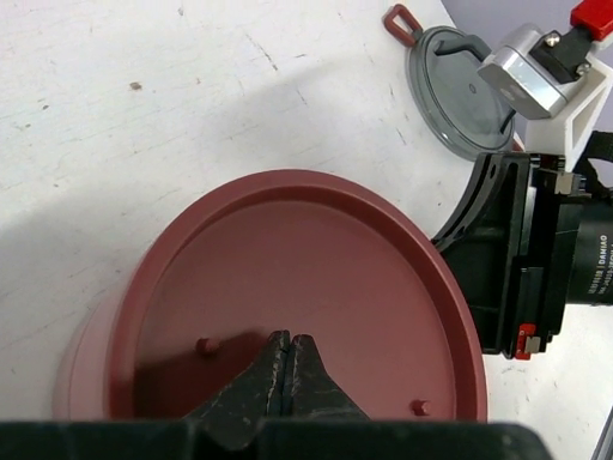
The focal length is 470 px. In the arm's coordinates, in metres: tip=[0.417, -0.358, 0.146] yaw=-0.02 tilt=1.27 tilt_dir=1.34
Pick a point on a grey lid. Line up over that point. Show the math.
Grey lid: pixel (463, 110)
Spot straight below the gripper: (164, 386)
Gap right in the picture ≈ 0.251 m
Gap up in the picture ≈ 0.277 m
Picture right, in the arm's axes = (cos(yaw), sin(yaw)) = (cos(-0.02), sin(-0.02)) = (1.000, -0.020)
Picture up, in the arm's axes = (-sin(yaw), cos(yaw)) = (0.020, 1.000)
Move = gap right × picture right + gap up × picture up = 0.251 × (1.000, -0.020) + 0.277 × (0.020, 1.000) = (0.257, 0.272) m
New position = tip + move = (0.417, -0.358) + (0.257, 0.272) = (0.674, -0.086) m
Distance to move = √(0.257² + 0.272²) = 0.374 m
Lined up already (within 0.02 m)? 0.374 ≥ 0.02, so no
